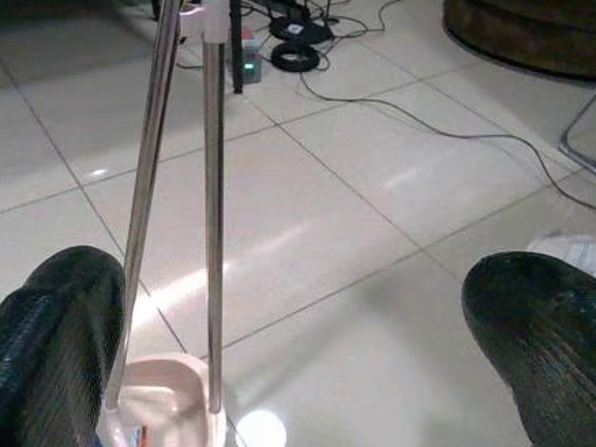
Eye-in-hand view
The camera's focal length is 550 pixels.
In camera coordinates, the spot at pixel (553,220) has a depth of 127.3 cm.
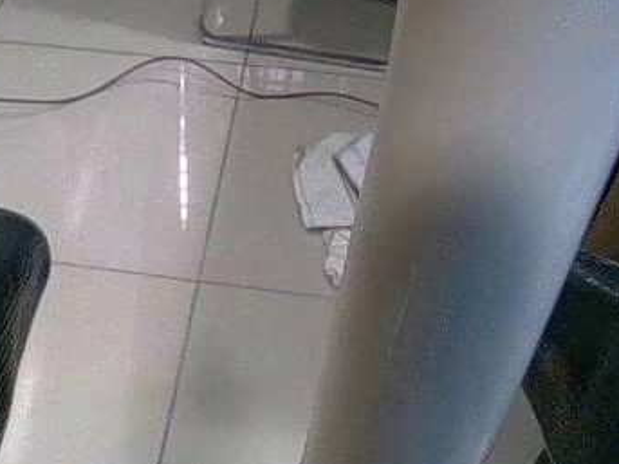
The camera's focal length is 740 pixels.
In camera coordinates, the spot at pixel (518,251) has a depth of 7.7 cm.
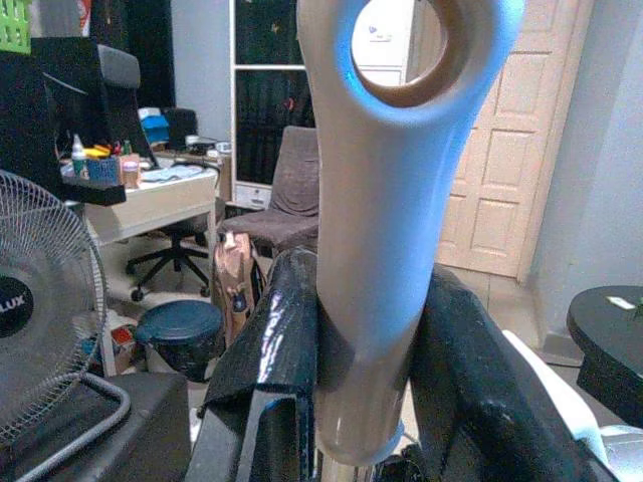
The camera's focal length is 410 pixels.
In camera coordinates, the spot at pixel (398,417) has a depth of 9.2 cm.
